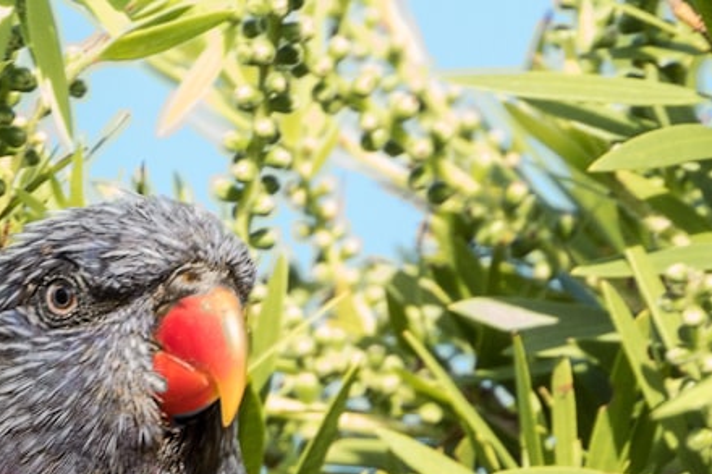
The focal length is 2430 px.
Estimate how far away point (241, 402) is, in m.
0.443
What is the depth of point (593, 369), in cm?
43.2
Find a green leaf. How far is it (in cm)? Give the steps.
Position in the image: (576, 88)
Edge pixels: (447, 78), (703, 97)
Size in the image = sqrt((703 - 447)^2 + (97 - 78)^2) = 257 px
True size ≈ 4.0 cm
Depth = focal length * true size / size in the image = 2430 * 4.0 / 257 = 37.8 cm
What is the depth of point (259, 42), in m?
0.407
